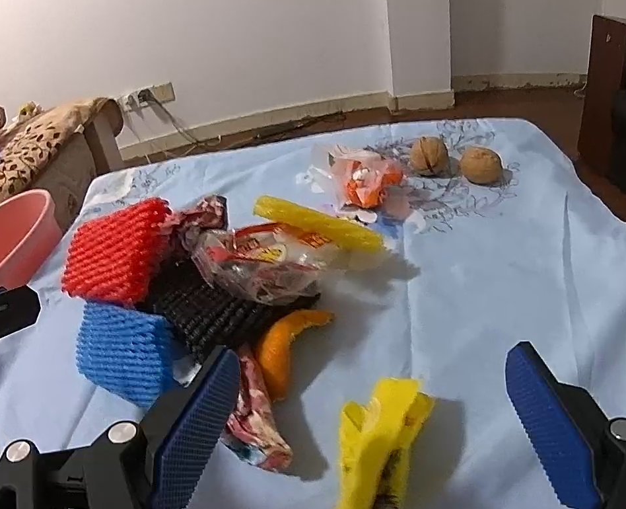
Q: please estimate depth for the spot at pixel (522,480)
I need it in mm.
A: The spot at pixel (522,480) appears at a camera distance of 143 mm.
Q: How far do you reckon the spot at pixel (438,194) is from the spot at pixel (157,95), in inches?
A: The 3D distance between the spot at pixel (438,194) and the spot at pixel (157,95) comes to 67.6 in.
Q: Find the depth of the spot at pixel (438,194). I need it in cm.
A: Relative to the camera, the spot at pixel (438,194) sits at a depth of 32.6 cm.
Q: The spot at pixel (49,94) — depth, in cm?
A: The camera sees the spot at pixel (49,94) at a depth of 158.8 cm.
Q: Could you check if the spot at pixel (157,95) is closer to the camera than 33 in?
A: no
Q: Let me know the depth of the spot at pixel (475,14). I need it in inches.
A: The spot at pixel (475,14) is at a depth of 62.6 in.
